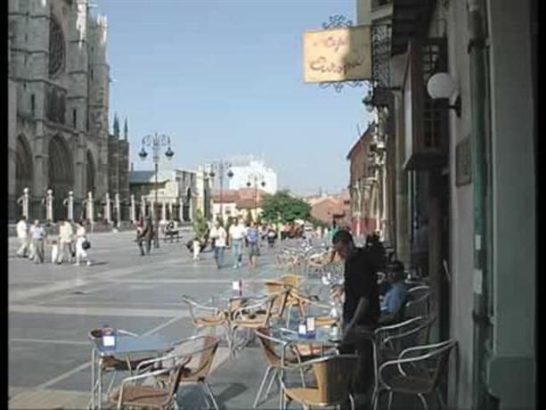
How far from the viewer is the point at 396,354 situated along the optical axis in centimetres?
657

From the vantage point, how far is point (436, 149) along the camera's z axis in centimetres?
694

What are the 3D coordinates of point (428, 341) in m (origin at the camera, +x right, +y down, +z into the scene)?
(1.44, 1.26, 7.23)

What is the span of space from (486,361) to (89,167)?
91.7 feet

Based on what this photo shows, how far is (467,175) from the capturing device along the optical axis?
18.1 ft

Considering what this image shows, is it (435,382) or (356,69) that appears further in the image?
(356,69)

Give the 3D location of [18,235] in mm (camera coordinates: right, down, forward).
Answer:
(-991, 120, 3047)

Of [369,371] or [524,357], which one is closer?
[524,357]

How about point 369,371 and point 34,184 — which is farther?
point 369,371

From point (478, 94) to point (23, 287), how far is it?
3.02 m

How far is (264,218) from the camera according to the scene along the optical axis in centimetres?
6288

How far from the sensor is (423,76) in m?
6.73

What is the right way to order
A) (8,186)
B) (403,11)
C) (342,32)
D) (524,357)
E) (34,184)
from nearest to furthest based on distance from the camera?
(8,186) < (34,184) < (524,357) < (403,11) < (342,32)

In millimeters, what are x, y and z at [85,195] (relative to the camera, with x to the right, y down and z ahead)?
(-3403, -170, 14250)

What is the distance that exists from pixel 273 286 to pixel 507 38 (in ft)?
24.6

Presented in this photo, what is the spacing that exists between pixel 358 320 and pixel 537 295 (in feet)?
7.34

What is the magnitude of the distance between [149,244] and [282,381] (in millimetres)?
27562

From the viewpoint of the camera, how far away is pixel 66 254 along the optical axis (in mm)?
21703

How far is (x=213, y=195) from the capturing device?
145 feet

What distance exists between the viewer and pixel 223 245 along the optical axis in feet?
86.5

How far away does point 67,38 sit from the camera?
5758 mm

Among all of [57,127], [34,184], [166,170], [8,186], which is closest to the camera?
[8,186]

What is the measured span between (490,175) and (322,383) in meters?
1.83
